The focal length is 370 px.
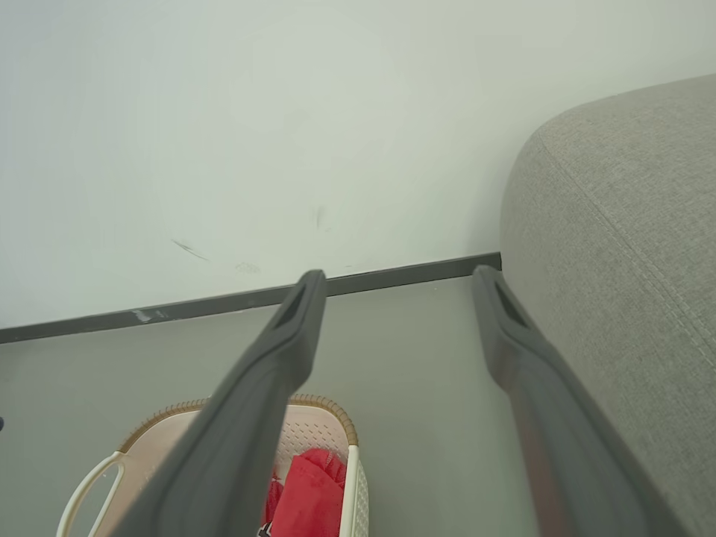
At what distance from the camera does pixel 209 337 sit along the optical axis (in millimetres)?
753

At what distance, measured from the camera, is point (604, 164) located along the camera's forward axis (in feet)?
0.937

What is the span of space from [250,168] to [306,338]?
528mm

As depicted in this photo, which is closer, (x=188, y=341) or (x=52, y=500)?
(x=52, y=500)

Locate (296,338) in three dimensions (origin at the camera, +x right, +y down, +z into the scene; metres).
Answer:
(-0.013, 0.016, 0.084)

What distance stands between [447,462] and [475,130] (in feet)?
1.471

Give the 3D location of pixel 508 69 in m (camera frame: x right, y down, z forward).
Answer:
(0.187, -0.247, 0.441)

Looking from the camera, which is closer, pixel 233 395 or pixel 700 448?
pixel 233 395

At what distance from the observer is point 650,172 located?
10.00 inches

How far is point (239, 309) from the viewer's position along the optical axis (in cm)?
78.6

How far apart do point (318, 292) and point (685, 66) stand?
1.904ft

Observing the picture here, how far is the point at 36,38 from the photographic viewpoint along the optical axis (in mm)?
459

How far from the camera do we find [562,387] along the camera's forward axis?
0.065 m

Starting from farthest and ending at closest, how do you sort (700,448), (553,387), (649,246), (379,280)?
(379,280) > (649,246) > (700,448) > (553,387)

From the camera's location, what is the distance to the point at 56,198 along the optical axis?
24.75 inches

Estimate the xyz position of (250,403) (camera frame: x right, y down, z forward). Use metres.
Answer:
(-0.020, 0.025, 0.070)

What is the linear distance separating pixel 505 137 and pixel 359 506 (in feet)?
1.582

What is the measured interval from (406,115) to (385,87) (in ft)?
0.150

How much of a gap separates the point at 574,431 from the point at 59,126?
2.326 feet

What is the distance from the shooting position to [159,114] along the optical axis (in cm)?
51.8

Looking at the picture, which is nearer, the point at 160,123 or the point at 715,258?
the point at 715,258

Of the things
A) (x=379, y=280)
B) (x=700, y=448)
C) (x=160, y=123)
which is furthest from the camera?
(x=379, y=280)

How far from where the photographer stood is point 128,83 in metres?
0.492
